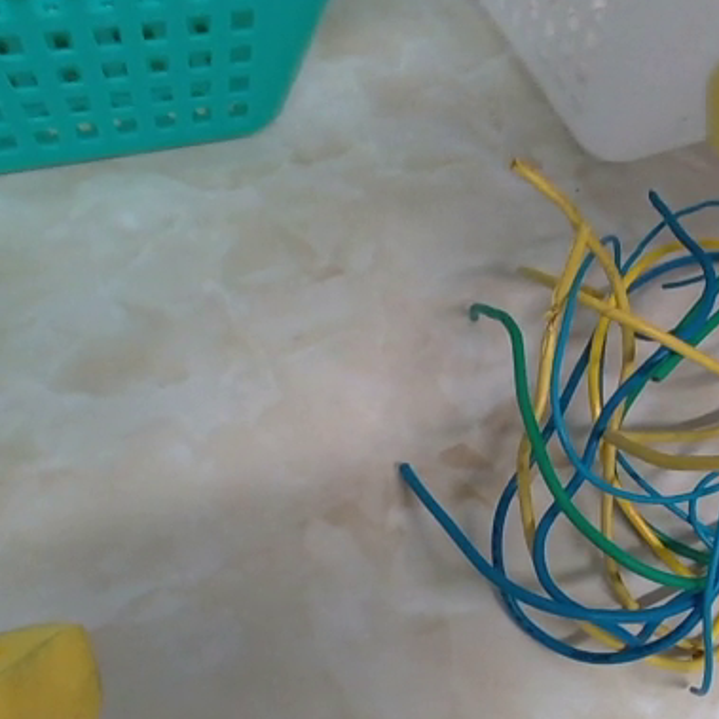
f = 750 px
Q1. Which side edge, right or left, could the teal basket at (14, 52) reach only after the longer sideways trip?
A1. right

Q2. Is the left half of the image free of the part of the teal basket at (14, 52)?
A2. no

